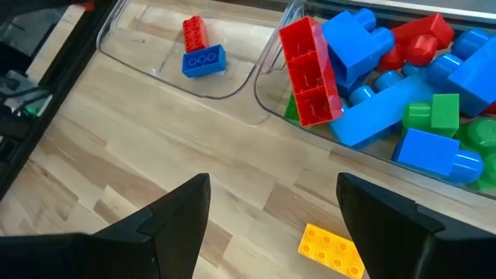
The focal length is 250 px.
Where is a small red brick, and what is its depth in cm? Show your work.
Location: (194, 32)
Edges: (183, 35), (205, 31)
Size in the image = √((205 - 183)² + (35 - 31)²) = 22 px
Real size ≈ 3.6 cm
Distance from the camera = focal length · real size / size in the image = 250 · 3.6 / 22 = 40.9 cm
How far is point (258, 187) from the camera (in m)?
0.319
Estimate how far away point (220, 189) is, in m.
0.335
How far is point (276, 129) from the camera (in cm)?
33.4
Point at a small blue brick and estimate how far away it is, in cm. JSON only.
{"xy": [203, 60], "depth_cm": 37.5}
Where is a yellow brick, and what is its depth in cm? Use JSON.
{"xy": [332, 249], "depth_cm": 25.6}
